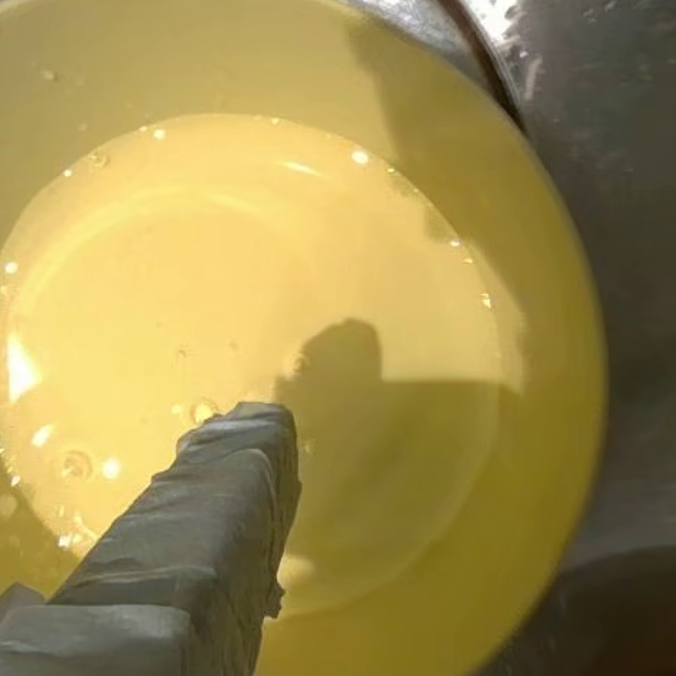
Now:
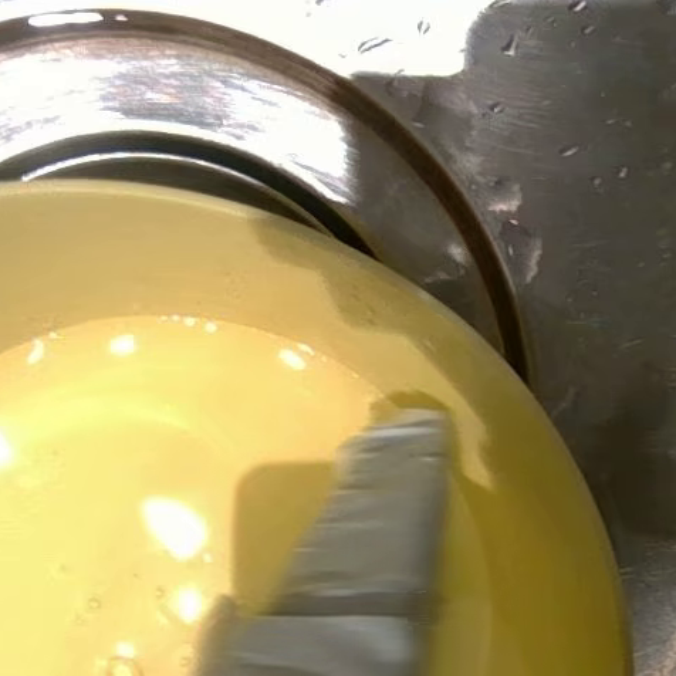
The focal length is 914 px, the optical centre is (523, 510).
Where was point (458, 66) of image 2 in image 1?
out of view
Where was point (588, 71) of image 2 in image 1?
out of view
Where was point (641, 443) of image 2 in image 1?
[620, 243]
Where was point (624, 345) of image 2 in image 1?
[605, 157]
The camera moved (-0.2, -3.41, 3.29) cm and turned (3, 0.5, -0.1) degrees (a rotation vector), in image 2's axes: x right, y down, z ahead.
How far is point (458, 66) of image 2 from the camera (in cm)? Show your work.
Match in image 1: out of view, so can't triangulate
Estimated depth ~ 14.6 cm
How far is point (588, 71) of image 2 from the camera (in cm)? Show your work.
Match in image 1: out of view, so can't triangulate
Estimated depth ~ 15.0 cm
